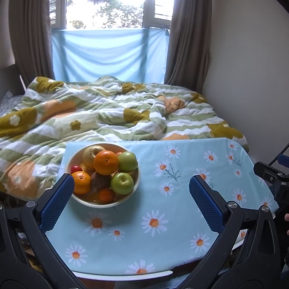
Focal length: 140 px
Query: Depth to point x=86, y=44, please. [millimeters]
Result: 1077 millimeters.
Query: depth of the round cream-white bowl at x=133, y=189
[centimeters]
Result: 31.0 centimeters.
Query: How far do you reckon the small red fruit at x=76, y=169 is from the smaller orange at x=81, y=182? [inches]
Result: 2.4 inches.
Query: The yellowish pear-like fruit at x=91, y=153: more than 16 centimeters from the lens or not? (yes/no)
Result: Yes.
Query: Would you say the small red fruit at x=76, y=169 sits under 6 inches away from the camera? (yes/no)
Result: No.
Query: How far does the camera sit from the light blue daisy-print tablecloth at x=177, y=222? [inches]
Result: 11.6 inches.
